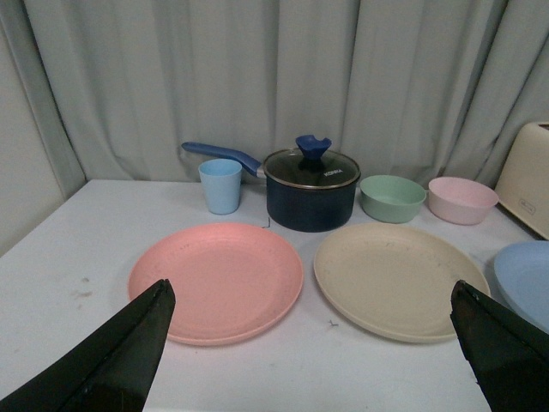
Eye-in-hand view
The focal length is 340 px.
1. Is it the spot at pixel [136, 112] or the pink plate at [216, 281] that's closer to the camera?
Looks like the pink plate at [216, 281].
